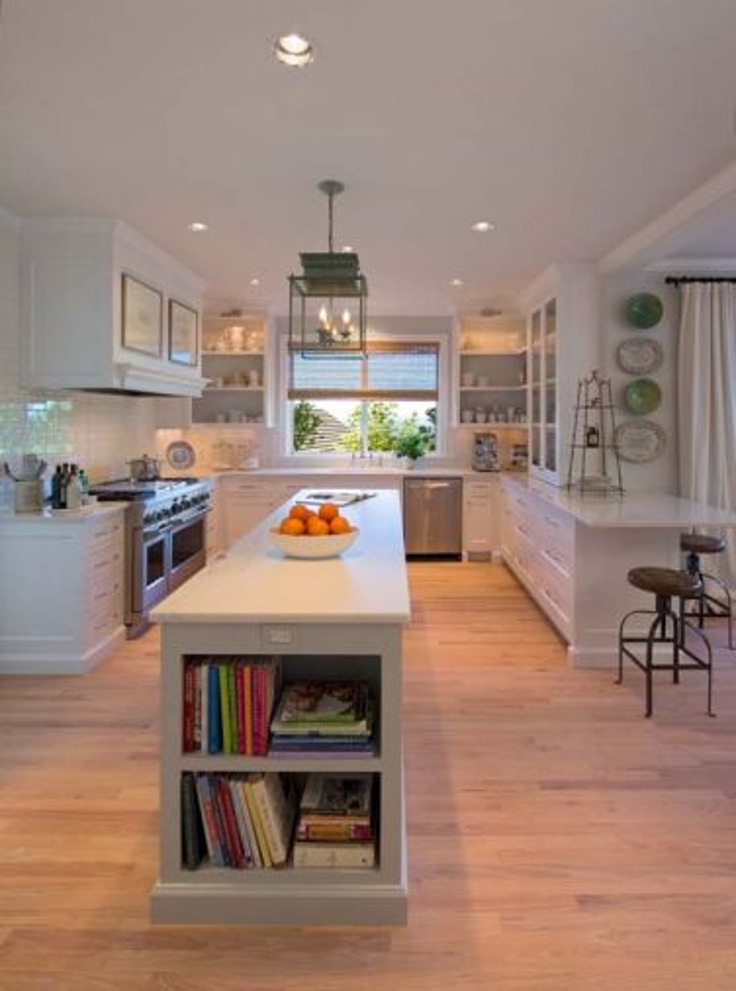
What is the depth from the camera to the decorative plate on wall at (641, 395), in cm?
510.2
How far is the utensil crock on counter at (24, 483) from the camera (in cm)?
381.6
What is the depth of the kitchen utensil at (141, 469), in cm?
540.6
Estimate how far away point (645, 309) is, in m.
5.027
